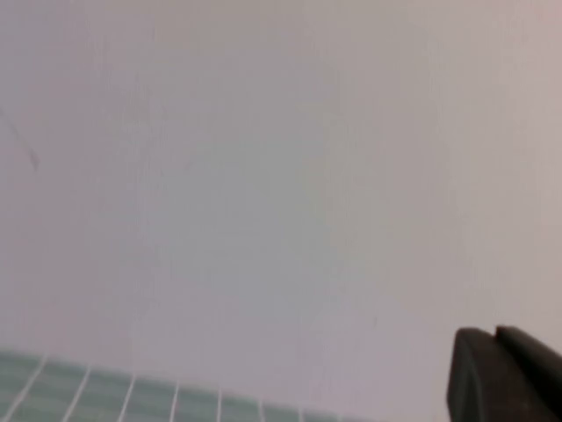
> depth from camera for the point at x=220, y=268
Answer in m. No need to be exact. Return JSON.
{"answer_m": 0.58}
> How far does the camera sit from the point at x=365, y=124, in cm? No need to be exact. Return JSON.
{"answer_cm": 56}
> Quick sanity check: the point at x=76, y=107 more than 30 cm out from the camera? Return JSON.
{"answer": true}
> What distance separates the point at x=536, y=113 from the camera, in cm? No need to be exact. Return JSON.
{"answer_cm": 57}
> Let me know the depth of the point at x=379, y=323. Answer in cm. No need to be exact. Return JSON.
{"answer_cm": 62}
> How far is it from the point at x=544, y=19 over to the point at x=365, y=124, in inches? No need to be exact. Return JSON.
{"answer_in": 8}
